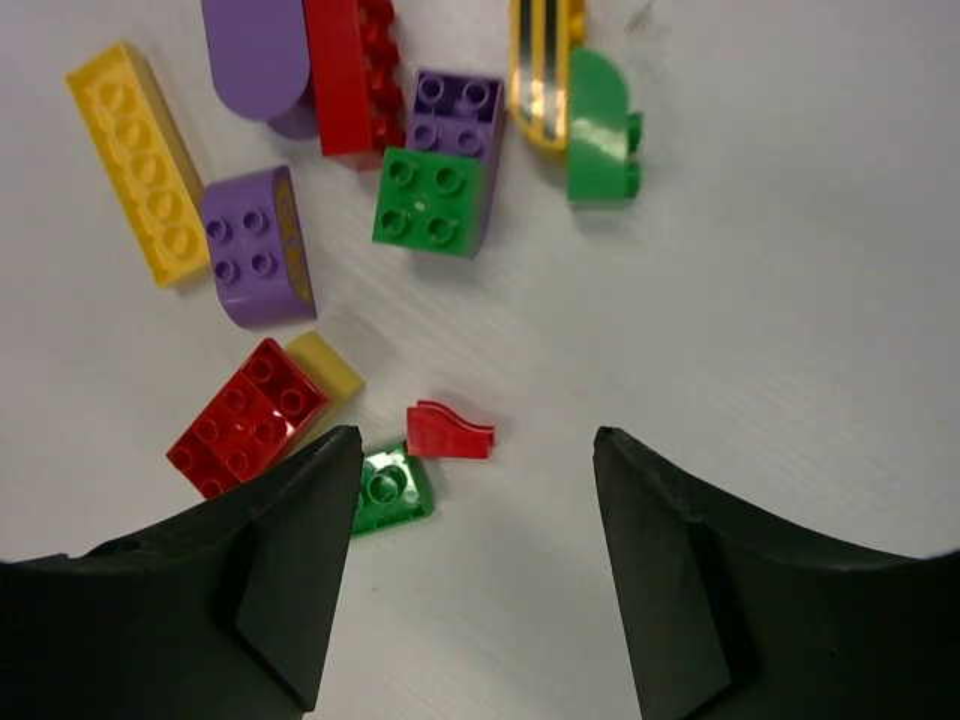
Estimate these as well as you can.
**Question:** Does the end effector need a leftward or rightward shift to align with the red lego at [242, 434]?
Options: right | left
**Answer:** left

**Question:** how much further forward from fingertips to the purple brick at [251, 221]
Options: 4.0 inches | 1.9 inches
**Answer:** 4.0 inches

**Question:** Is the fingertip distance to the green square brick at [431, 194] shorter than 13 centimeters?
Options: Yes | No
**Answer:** Yes

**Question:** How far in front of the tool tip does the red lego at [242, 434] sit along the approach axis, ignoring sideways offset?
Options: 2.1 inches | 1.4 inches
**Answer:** 1.4 inches

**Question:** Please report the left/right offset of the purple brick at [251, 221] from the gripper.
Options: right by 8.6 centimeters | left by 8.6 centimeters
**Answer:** left by 8.6 centimeters

